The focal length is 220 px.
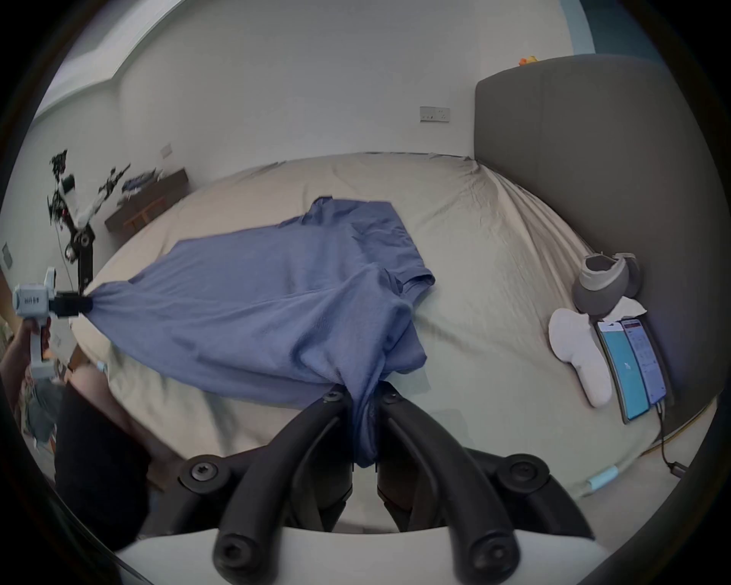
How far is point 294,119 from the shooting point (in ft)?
3.353

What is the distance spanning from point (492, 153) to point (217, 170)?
1867 millimetres

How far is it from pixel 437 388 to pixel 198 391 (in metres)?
0.260

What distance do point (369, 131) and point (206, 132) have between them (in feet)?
4.092

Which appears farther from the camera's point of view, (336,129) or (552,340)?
(336,129)

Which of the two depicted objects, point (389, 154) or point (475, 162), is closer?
point (475, 162)

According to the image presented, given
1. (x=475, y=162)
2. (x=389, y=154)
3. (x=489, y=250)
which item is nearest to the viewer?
(x=489, y=250)

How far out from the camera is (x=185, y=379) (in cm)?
17.1

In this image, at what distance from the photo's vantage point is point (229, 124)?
1.014 meters

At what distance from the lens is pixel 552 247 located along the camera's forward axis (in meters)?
0.324

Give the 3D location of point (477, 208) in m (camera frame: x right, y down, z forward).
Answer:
(0.271, -0.204, 0.454)

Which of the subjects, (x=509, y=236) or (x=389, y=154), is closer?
(x=509, y=236)

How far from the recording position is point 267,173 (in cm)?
100.8

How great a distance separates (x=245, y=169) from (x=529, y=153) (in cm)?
169.9

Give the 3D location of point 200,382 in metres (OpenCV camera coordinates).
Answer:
(-0.173, 0.094, 0.171)

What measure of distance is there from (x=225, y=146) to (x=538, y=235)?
1868 mm

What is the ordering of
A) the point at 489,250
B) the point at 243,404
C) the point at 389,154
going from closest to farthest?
the point at 243,404 → the point at 489,250 → the point at 389,154

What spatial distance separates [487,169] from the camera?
0.785 metres

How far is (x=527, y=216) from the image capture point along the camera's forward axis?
0.419 m

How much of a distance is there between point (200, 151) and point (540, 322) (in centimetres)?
214.0

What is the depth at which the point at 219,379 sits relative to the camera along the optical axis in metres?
0.174

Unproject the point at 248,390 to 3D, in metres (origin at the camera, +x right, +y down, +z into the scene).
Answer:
(-0.111, 0.092, 0.173)

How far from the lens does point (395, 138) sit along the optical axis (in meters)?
1.073
